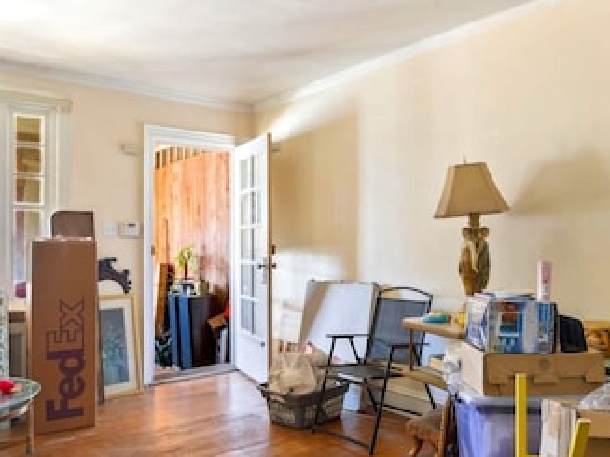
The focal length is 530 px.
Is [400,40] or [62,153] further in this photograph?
[62,153]

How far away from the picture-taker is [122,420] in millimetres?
3614

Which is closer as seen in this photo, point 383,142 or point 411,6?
point 411,6

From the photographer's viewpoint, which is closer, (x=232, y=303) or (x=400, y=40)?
(x=400, y=40)

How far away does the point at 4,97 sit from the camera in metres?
3.94

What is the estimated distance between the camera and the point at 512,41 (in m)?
2.91

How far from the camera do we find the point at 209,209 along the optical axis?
18.8ft

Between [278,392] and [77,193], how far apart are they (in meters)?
2.22

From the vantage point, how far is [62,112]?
4.17 metres

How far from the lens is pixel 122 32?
3343 millimetres

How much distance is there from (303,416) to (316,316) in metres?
0.89

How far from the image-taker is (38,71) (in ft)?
13.4

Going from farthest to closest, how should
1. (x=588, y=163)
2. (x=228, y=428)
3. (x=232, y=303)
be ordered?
(x=232, y=303) → (x=228, y=428) → (x=588, y=163)

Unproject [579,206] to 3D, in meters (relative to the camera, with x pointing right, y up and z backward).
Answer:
(1.39, 0.11, -2.57)

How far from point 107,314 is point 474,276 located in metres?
2.87

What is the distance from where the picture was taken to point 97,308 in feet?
12.6

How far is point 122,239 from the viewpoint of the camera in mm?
4400

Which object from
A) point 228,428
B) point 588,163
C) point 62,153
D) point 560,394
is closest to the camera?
point 560,394

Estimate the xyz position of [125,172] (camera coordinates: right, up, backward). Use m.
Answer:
(-1.45, 0.46, -4.41)

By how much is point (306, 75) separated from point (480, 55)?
5.05 feet

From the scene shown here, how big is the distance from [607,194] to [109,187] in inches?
141

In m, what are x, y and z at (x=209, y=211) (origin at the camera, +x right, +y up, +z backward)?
(-1.00, 0.18, -5.73)

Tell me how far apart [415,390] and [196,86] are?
3009 mm
